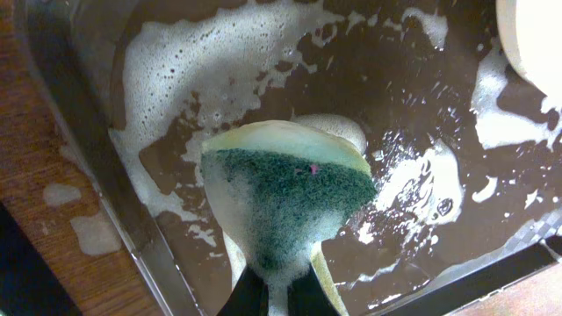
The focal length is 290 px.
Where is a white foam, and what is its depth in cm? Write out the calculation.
Pixel: (59, 193)
Edge pixels: (43, 198), (75, 187)
Size in the image = √((75 - 43)² + (198 - 187)²) = 34 px
Physical size ≈ 1.7 cm
Depth = focal length · physical size / size in the image = 290 · 1.7 / 34 = 14.5 cm
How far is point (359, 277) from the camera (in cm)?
21.9
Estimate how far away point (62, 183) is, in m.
0.147
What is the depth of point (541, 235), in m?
0.261
